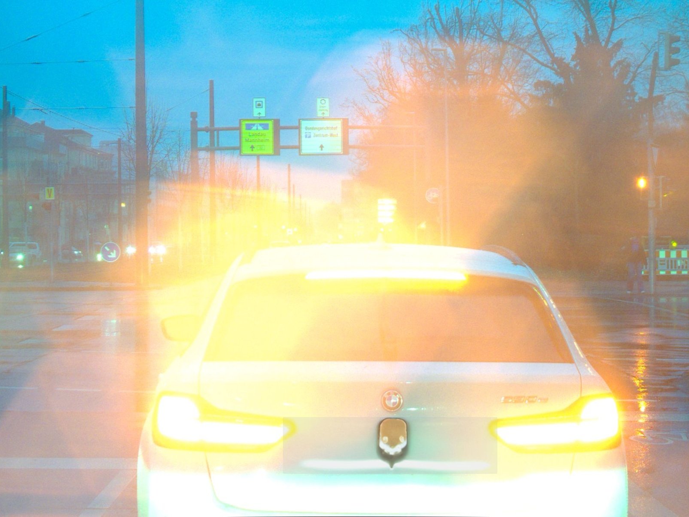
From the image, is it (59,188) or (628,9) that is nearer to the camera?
(628,9)

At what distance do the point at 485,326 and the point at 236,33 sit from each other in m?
64.9

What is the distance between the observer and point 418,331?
4.89m

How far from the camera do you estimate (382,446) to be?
482 cm

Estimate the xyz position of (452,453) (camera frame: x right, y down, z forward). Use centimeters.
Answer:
(36, 64, 487)

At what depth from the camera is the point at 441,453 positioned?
4.85 meters

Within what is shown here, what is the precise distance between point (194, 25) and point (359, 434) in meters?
65.1

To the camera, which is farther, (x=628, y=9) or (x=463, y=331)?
(x=628, y=9)

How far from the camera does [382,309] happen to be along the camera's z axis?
16.1 ft

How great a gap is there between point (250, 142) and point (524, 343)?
212 feet

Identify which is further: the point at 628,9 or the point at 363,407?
the point at 628,9

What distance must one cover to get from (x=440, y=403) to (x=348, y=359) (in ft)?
1.10

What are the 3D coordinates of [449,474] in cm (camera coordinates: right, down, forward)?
(34, 70, 483)

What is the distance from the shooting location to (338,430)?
16.1 ft

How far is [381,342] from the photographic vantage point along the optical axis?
4.90 metres

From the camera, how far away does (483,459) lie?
4858 millimetres

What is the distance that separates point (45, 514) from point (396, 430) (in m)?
1.21

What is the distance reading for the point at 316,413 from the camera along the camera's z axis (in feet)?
16.0

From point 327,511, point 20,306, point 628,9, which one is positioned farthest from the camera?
point 20,306

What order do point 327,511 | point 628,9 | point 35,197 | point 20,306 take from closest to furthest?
point 327,511
point 628,9
point 20,306
point 35,197

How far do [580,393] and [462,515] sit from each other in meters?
0.56

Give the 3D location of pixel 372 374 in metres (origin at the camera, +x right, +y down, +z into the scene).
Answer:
(0.09, 0.38, 4.86)

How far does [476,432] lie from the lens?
4.91m
